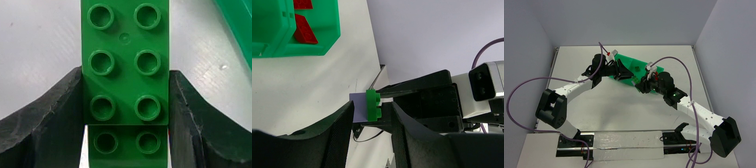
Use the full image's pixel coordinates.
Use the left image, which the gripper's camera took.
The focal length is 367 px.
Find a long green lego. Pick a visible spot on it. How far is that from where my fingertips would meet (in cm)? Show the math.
Where the fingertips would meet: pixel (127, 77), depth ~ 14.9 cm
Long green lego: pixel (125, 53), depth ~ 12.9 cm
Forward = object depth - fingertip depth = 12.9 - 14.9 = -2.0 cm
Right of the fingertips ~ 0.0 cm
Down from the fingertips ~ -1.1 cm
Straight-line distance = sqrt(forward**2 + right**2 + down**2) = sqrt((-2.0)**2 + 0.0**2 + (-1.1)**2) = 2.3 cm
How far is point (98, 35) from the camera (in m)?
0.127
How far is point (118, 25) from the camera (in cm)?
12.6
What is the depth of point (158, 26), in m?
0.126
